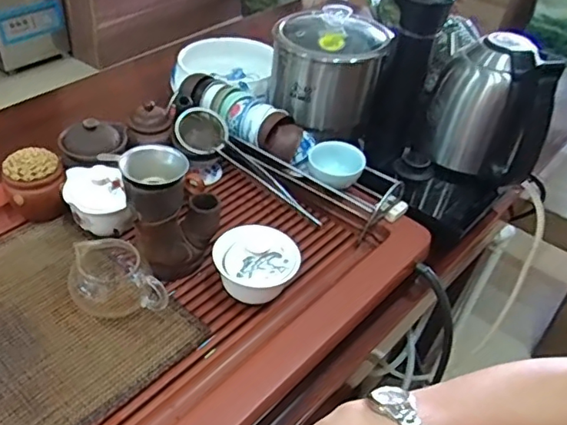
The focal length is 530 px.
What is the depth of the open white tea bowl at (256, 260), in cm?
59.4
